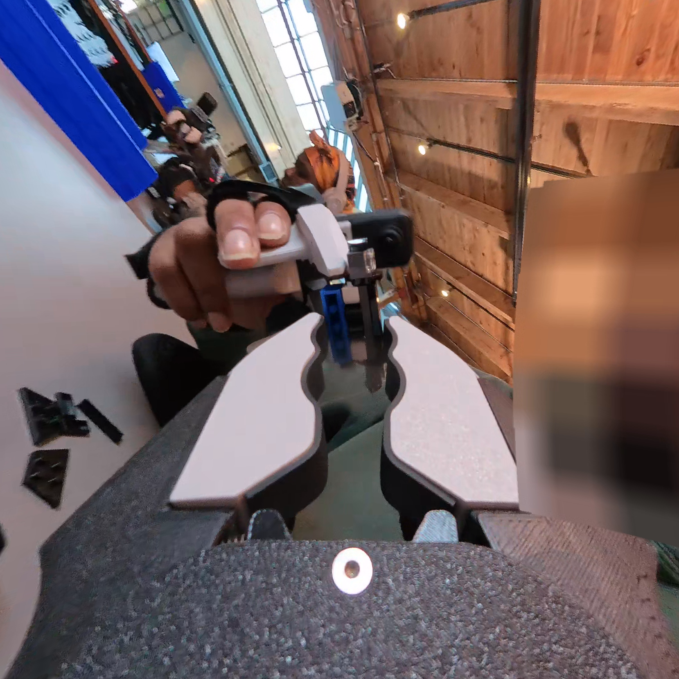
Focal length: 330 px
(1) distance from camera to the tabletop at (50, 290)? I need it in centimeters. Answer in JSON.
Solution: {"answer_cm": 24}
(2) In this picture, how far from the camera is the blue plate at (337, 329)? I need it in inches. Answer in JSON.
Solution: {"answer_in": 5}
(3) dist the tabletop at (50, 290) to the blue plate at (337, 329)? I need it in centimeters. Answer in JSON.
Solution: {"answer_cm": 23}
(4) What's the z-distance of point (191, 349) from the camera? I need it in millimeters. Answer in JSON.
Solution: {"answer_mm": 348}
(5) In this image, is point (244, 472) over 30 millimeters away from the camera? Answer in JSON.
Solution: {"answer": true}
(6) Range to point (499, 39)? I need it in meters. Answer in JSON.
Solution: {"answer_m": 2.74}
